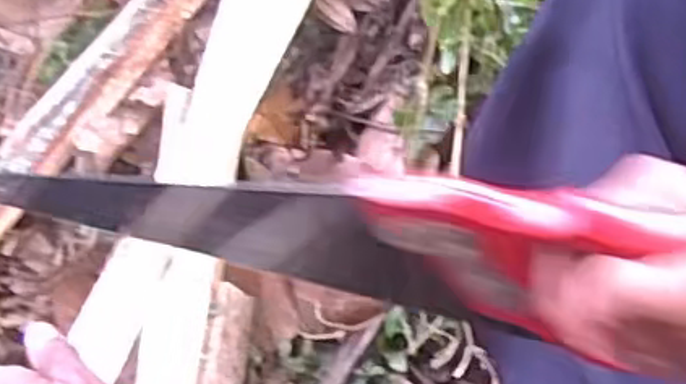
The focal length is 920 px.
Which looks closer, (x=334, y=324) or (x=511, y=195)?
(x=511, y=195)

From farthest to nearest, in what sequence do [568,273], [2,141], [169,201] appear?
[2,141] > [169,201] > [568,273]

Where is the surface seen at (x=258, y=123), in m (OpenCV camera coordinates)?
(-0.057, -0.046, 0.630)

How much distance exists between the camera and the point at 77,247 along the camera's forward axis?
23.39 inches

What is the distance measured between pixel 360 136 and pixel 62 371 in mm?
273

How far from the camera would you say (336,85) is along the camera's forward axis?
2.077 ft

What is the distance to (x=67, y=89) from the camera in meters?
0.62

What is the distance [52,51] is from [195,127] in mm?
134

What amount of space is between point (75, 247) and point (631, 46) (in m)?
0.36

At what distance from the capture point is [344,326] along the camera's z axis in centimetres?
52.8

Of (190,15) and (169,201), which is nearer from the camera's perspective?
(169,201)

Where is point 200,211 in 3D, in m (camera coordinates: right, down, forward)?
(-0.069, 0.009, 0.452)

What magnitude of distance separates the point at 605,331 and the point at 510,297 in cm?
4.4

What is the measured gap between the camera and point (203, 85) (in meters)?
0.61

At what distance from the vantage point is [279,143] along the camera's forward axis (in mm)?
623

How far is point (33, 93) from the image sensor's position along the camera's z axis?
64.1 cm

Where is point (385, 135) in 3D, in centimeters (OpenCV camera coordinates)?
(2.8, -3.7, 60.5)

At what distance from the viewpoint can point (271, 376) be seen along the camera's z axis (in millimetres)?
556

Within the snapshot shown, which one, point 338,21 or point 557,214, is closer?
point 557,214

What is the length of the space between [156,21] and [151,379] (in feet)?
0.85

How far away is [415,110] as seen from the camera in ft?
1.93

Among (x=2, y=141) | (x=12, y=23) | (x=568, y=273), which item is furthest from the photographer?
(x=12, y=23)

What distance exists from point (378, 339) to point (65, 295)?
0.654 feet
